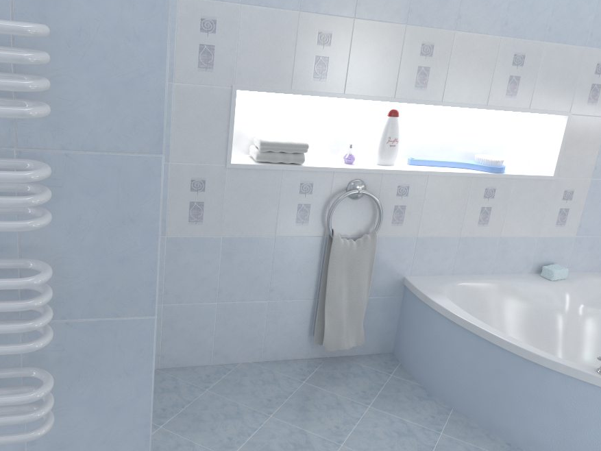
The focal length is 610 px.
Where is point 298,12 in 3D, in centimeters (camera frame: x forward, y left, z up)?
(255, 1, 89)

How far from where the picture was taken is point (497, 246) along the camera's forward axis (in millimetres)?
3303

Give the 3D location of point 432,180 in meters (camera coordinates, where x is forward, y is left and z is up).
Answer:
(3.03, -0.65, 0.22)

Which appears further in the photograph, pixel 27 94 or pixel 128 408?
pixel 128 408

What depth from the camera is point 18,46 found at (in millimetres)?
989

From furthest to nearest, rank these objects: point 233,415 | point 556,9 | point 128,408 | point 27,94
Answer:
point 556,9 → point 233,415 → point 128,408 → point 27,94

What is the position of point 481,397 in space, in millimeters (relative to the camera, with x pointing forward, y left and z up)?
(2720, -803, -766)

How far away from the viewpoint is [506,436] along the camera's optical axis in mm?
2652

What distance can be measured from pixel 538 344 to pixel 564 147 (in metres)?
1.05

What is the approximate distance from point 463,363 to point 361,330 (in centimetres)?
55

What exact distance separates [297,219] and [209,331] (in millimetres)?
683

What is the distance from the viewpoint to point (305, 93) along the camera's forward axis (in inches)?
105

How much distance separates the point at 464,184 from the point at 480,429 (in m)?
1.18

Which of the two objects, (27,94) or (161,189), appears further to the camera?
(161,189)

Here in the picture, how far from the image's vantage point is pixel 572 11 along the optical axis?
2.99 meters

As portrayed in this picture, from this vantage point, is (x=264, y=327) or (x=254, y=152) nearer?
(x=254, y=152)

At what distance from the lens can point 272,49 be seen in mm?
2566

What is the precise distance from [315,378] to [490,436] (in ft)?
2.72

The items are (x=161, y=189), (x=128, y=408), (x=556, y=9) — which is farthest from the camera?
(x=556, y=9)

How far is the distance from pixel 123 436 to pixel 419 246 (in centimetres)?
213

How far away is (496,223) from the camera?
10.7ft

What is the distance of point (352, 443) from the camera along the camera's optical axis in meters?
2.51

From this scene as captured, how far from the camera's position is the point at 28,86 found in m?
0.89
